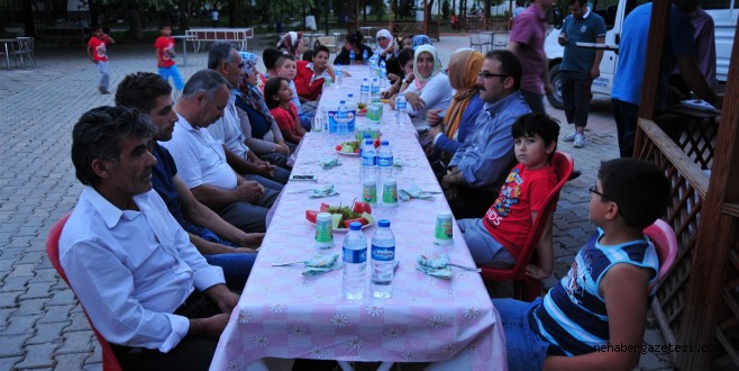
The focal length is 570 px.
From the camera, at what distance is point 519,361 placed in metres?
2.16

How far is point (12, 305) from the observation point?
3670 millimetres

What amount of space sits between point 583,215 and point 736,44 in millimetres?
2899

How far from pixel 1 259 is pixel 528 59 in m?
4.86

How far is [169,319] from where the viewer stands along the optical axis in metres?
2.20

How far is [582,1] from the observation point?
25.2ft

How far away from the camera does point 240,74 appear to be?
4898mm

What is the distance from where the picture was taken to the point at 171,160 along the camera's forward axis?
3.21m

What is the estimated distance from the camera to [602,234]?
213cm

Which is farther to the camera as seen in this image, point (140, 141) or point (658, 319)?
point (658, 319)

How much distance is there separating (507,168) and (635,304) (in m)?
1.84

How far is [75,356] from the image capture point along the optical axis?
311 cm

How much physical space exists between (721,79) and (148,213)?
761cm

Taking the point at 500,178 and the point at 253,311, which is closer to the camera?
the point at 253,311

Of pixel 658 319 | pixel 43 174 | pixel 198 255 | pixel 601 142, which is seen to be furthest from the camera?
pixel 601 142

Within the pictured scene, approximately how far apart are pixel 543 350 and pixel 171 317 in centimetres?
143

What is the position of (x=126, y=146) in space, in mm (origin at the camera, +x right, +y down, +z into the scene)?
(-923, -147, 2164)

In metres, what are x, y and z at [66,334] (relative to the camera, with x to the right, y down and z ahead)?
(-1.77, 0.87, 3.34)

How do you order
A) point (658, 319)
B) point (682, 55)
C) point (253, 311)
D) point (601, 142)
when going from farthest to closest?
point (601, 142) → point (682, 55) → point (658, 319) → point (253, 311)

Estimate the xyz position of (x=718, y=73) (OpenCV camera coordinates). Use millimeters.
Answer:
(4622, -1481, 7555)

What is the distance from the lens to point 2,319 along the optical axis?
3.49 metres

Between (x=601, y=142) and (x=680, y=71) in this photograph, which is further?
(x=601, y=142)

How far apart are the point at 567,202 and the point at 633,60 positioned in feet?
4.86
